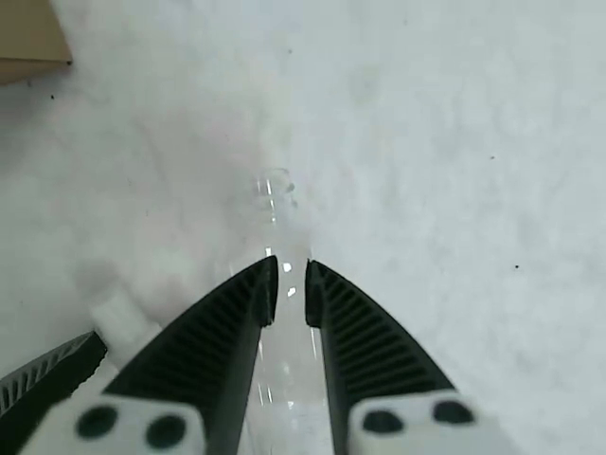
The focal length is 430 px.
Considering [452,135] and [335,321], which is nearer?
[335,321]

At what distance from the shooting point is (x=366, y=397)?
84 mm

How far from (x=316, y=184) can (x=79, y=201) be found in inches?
3.61

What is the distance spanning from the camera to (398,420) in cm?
7.6

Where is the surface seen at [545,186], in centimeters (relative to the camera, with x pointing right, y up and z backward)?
(8.3, 1.5, -15.2)

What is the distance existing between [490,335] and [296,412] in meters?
0.089

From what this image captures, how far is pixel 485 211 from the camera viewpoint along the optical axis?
0.510 feet

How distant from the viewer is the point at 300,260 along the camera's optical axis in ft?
0.546

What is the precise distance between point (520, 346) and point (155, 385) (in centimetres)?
14.5

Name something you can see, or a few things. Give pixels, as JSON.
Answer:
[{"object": "clear bottle", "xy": [276, 194]}]

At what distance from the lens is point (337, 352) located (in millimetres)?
98

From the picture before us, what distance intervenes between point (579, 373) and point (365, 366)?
0.129 m

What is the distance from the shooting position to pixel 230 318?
4.19 inches

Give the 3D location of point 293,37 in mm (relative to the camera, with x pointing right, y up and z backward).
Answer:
(-6, 63, -142)

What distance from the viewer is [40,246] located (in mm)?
172

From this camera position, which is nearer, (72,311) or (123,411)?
(123,411)

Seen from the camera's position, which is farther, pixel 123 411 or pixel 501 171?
pixel 501 171

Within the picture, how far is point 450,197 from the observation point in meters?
0.155
